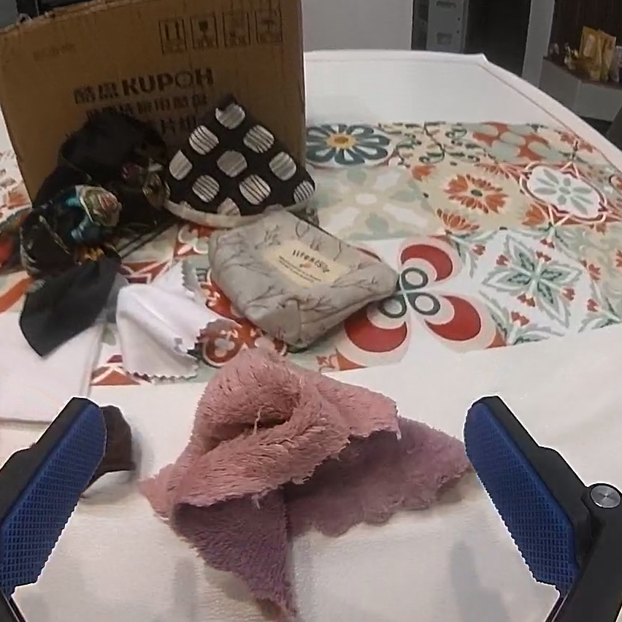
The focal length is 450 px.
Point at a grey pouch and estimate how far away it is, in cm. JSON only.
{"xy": [332, 283], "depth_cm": 23.2}
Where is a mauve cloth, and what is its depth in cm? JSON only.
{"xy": [287, 451], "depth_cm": 13.3}
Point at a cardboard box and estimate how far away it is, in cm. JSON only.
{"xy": [158, 55], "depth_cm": 27.1}
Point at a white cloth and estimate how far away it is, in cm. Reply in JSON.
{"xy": [7, 382], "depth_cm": 20.6}
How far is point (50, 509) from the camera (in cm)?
7.5
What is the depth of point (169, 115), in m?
0.30
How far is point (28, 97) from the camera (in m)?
0.28
